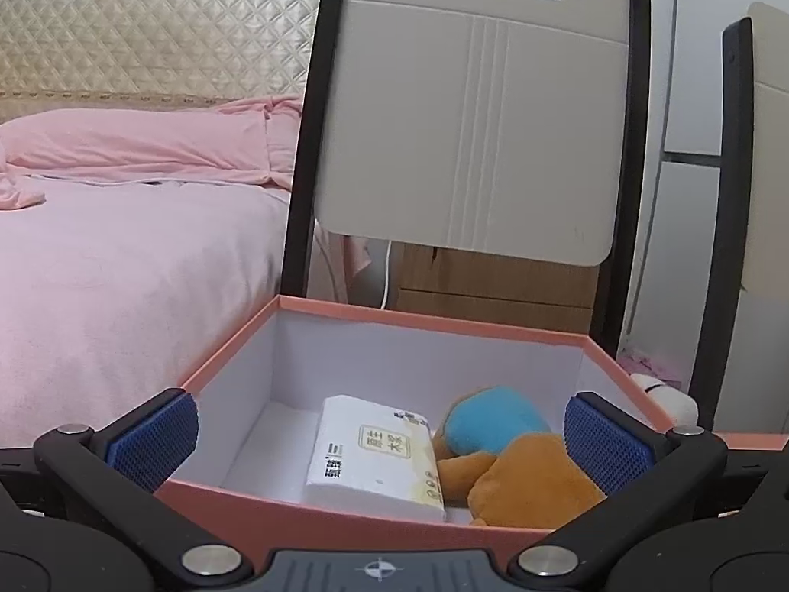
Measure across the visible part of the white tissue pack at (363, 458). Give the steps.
Actual size ≈ 8.2 cm
Opposite edges: (314, 447), (437, 475)
Size in the image = √((437 - 314)² + (475 - 447)²) = 126 px
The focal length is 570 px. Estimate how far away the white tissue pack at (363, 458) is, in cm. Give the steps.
Distance = focal length · actual size / size in the image = 570 · 8.2 / 126 = 37.1 cm
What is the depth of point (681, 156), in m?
1.285
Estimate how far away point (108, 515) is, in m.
0.067
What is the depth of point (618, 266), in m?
0.533
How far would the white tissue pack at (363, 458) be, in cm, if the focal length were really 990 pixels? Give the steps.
Distance = focal length · actual size / size in the image = 990 · 8.2 / 126 = 64.4 cm
